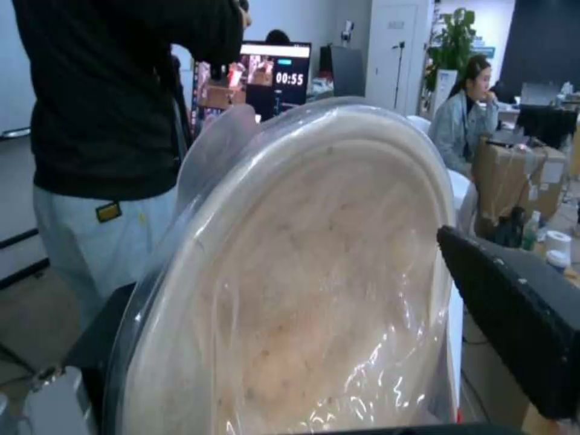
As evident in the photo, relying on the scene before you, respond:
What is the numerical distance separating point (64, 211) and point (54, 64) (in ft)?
0.803

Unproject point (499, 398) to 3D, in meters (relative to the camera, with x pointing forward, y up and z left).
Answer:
(1.361, -0.610, -0.979)

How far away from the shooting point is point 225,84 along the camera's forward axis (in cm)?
126.3

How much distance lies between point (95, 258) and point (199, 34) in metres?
0.484

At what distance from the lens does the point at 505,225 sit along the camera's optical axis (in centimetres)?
167.3

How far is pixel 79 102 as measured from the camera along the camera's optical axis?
2.070 feet

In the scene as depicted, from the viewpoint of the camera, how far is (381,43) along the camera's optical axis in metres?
4.195

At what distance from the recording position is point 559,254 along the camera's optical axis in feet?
4.418

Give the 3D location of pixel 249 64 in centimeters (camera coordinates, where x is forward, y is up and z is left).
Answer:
(121.2, 49.5, 16.7)

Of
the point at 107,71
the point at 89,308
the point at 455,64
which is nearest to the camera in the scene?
the point at 107,71

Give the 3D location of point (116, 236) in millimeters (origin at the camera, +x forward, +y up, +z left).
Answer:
(731, -24, 434)

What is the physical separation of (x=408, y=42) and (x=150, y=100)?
4.252m

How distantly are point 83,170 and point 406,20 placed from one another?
14.583 feet

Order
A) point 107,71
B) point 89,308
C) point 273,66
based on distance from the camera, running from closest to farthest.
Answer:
point 107,71, point 89,308, point 273,66

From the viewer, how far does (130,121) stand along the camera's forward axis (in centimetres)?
69.6

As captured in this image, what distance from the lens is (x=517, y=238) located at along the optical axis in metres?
1.602

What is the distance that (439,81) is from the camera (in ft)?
12.472

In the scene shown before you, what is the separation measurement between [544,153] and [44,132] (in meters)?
2.242

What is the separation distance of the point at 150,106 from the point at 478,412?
1630 mm

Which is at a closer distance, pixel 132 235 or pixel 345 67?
pixel 132 235

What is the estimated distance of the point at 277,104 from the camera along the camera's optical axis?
1.202 meters

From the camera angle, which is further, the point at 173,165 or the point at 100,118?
the point at 173,165
